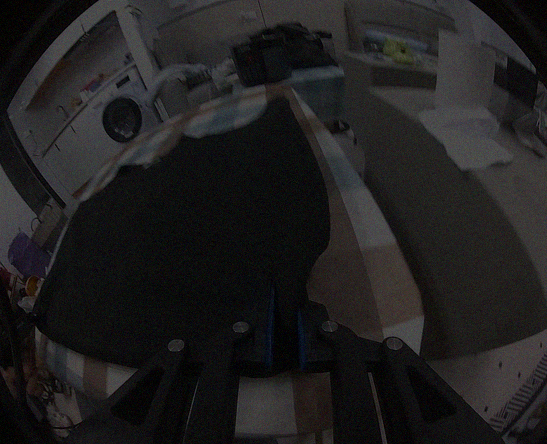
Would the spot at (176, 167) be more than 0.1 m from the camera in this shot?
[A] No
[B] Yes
B
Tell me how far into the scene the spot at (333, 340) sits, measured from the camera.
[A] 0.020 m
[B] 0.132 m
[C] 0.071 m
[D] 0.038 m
C
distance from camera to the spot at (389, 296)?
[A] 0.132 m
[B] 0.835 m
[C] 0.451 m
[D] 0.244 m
A
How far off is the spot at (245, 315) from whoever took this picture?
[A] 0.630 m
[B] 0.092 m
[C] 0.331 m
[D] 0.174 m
B
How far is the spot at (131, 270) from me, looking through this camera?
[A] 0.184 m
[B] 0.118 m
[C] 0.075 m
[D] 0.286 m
A
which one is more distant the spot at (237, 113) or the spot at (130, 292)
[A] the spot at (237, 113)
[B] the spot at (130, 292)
A
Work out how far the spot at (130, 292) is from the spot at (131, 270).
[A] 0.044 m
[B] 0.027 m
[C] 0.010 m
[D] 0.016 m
B
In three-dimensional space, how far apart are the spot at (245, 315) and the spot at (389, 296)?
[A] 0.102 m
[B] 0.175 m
A
